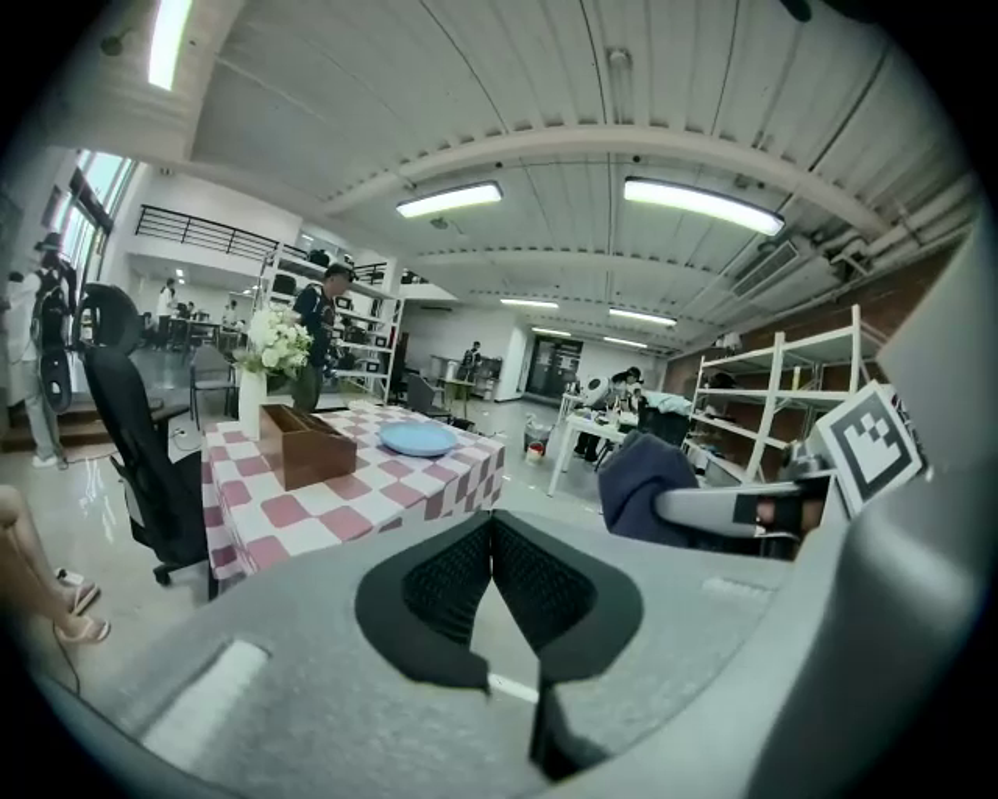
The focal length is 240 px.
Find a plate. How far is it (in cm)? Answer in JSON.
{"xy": [424, 439], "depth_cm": 76.1}
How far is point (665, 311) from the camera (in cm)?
398.0
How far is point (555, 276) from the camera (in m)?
3.85
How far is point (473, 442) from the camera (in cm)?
86.7
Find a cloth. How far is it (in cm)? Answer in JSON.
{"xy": [649, 467], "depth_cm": 16.3}
